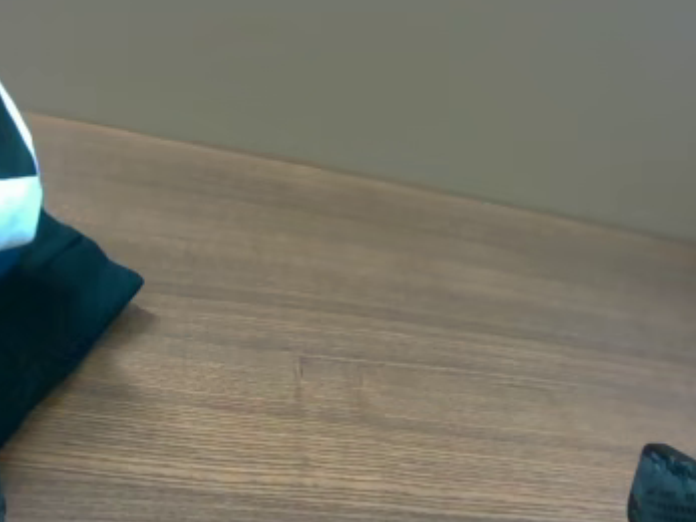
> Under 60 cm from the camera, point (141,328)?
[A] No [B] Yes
[B]
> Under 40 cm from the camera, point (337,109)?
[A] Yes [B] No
[B]
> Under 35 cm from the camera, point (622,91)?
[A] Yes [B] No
[B]
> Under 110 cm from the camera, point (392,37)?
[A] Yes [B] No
[A]
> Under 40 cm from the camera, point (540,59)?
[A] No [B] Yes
[A]
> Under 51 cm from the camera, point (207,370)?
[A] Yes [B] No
[A]
